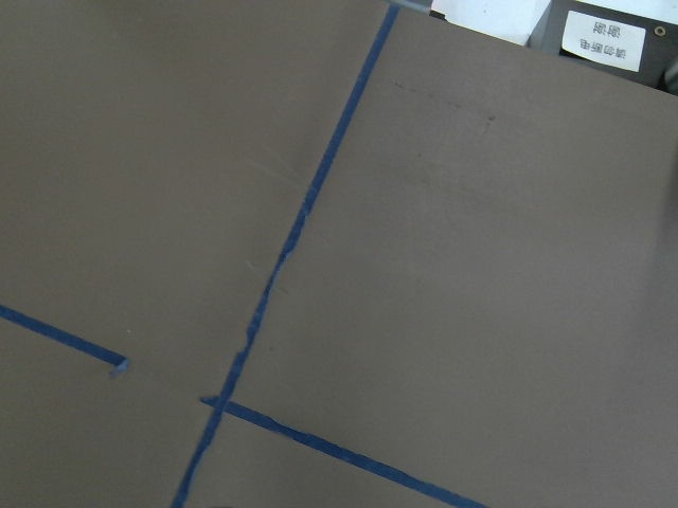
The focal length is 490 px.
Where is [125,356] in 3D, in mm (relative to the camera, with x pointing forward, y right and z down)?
(419, -184, 89)

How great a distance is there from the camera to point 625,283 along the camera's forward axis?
419 millimetres

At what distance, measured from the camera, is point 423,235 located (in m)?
0.431

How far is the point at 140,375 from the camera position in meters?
0.416

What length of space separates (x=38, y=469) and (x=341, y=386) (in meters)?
0.261

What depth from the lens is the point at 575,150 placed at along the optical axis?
0.440 m

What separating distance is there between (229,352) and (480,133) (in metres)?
0.296

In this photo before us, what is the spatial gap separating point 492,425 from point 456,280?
4.81 inches

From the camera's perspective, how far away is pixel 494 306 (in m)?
0.418

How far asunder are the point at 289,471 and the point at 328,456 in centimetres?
3.4

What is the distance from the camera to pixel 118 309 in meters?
0.427

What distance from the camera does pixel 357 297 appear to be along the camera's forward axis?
42.3 cm

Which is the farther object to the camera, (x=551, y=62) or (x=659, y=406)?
(x=551, y=62)

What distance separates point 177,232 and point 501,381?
308 millimetres

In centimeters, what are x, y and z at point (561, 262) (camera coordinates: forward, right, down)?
(42.3, 19.2, 0.9)

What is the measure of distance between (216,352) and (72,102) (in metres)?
0.277

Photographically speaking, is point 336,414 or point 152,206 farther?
point 152,206

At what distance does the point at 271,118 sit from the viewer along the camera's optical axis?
455 millimetres

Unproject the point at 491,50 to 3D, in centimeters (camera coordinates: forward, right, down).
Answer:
(46.0, 14.1, -19.0)

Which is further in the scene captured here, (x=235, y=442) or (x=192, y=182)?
(x=192, y=182)

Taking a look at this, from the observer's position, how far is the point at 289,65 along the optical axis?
464 mm
